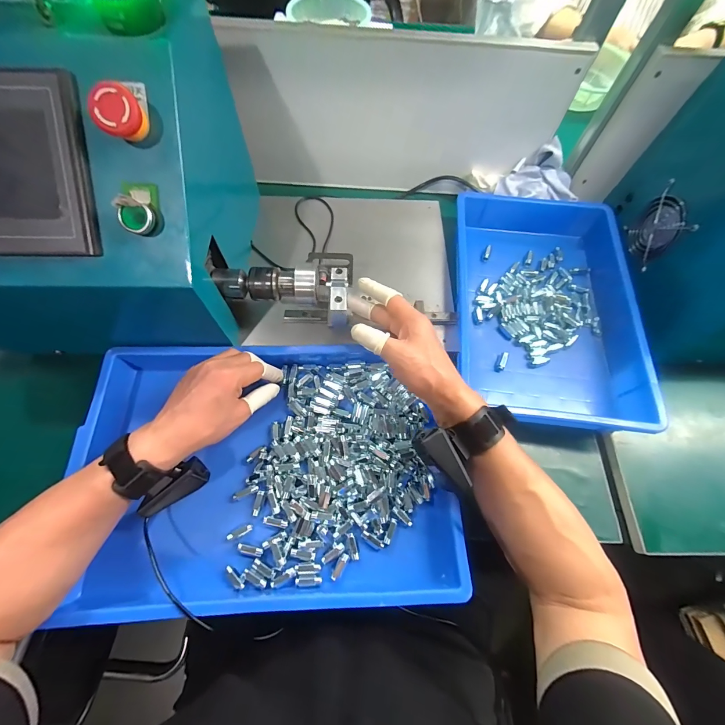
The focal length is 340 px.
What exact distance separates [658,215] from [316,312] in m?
0.495

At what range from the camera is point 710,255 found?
0.407 meters

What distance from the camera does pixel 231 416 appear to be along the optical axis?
36.1cm

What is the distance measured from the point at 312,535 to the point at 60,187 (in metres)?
0.418

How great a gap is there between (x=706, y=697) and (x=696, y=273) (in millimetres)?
535

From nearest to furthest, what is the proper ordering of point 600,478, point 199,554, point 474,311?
1. point 199,554
2. point 600,478
3. point 474,311

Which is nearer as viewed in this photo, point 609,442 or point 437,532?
point 437,532

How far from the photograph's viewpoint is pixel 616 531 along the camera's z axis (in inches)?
15.98

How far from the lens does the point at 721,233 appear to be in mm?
396

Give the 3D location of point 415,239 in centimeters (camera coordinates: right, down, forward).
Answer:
(8.4, -19.6, 53.5)

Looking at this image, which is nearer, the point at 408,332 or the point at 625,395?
the point at 408,332

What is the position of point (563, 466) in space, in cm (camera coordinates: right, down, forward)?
(26.2, 13.6, 43.8)

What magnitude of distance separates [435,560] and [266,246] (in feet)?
1.596

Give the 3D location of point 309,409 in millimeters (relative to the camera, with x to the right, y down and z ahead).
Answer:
(-68, 60, 432)

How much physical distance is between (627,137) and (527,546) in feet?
1.992

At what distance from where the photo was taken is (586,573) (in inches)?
11.52

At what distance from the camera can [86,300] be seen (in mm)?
487

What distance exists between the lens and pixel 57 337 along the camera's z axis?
19.66 inches

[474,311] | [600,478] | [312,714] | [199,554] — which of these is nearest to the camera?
[312,714]

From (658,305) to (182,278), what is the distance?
60.5 centimetres

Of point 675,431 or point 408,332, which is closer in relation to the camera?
point 408,332

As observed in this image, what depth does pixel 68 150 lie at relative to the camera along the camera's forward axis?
11.51 inches

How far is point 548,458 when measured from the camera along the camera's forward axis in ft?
1.448
